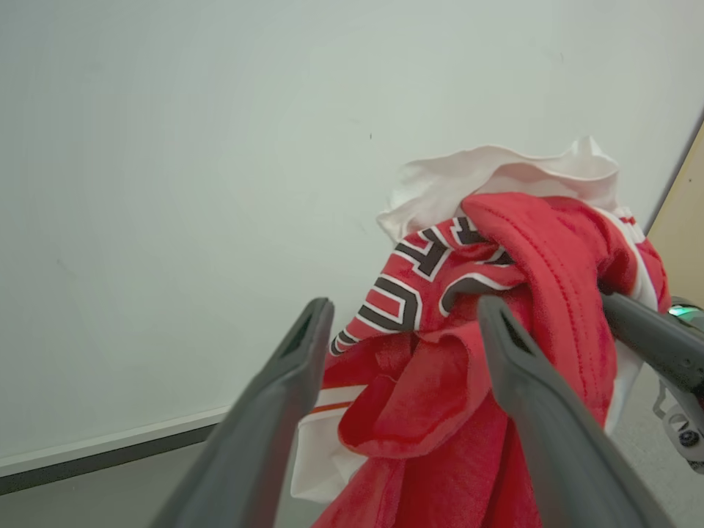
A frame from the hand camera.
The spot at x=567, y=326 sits 11.3 cm from the camera.
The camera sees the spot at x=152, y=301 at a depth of 55.0 cm.
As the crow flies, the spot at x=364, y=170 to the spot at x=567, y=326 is 55.9 cm.
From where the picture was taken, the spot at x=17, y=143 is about 41.4 cm away.
